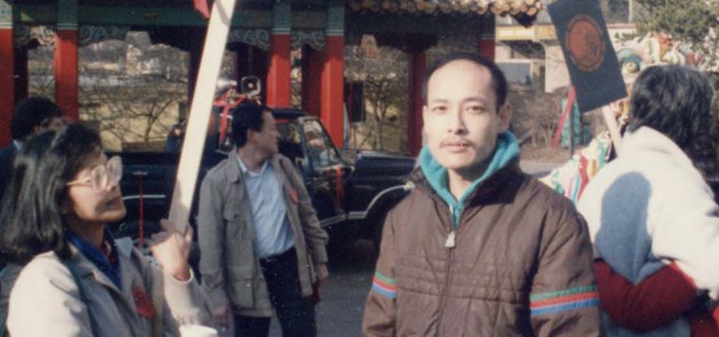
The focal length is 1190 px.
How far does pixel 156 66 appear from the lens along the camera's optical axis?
29.6 meters

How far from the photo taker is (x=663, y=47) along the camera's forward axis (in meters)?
8.70

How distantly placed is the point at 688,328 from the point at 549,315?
2.79 feet

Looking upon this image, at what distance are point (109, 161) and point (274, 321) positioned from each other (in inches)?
317

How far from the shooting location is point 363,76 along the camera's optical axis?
104 ft

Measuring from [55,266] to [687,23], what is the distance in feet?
86.6

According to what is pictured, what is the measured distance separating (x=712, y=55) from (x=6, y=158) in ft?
75.9

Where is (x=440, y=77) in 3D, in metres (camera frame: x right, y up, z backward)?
(0.21, 0.24, -3.10)

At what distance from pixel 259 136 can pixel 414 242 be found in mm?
3057

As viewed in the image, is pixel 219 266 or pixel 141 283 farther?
pixel 219 266

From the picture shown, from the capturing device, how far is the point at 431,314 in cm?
301

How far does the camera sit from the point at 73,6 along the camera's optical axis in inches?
564

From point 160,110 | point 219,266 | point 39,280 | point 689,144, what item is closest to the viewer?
point 39,280

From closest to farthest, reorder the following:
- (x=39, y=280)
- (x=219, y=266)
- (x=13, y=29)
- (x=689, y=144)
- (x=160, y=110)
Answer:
(x=39, y=280)
(x=689, y=144)
(x=219, y=266)
(x=13, y=29)
(x=160, y=110)

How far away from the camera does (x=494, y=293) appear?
2938 millimetres

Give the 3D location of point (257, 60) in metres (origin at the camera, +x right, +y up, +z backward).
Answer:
(-1.48, 1.58, -17.22)

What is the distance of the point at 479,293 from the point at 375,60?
29.2 m

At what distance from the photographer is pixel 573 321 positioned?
114 inches

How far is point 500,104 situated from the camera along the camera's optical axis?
3.15 m

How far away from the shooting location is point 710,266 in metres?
3.42

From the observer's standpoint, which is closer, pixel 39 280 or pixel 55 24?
pixel 39 280

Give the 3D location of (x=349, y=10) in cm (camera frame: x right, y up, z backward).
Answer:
(-14, 217, -1623)

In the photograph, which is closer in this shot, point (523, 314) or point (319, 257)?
point (523, 314)
